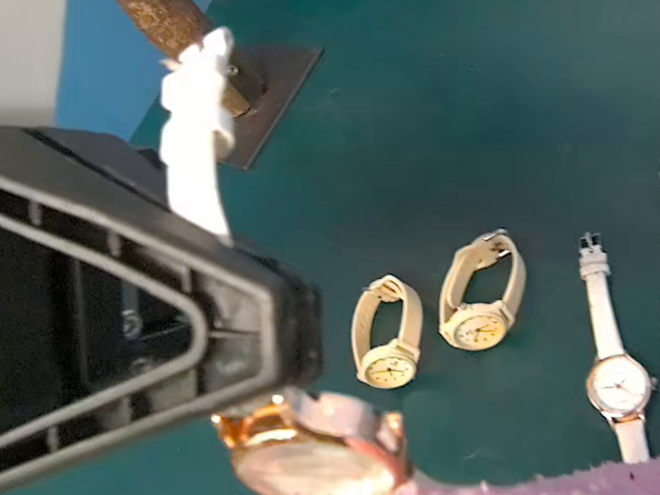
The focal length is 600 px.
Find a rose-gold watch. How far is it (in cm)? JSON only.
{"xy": [286, 461], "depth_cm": 10.1}
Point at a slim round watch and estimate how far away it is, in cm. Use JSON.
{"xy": [471, 323], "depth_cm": 34.5}
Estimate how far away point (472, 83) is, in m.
0.483
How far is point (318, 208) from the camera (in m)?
0.503
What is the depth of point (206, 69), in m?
0.106
